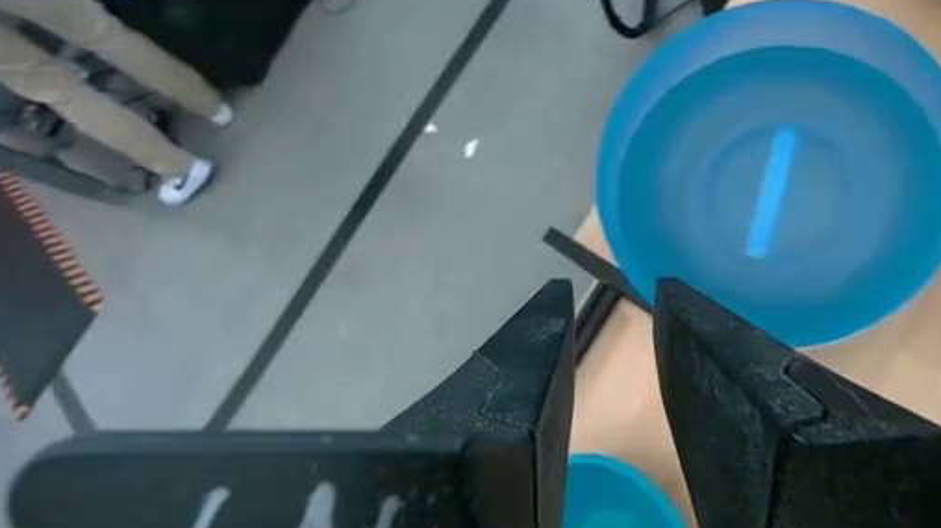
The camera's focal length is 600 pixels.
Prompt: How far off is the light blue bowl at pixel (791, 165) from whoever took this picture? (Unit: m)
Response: 0.318

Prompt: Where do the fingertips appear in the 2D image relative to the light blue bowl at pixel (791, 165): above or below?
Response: below

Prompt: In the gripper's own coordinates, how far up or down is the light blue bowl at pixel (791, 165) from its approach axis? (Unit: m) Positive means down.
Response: +0.031

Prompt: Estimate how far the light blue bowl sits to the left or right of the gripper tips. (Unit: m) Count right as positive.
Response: +0.111

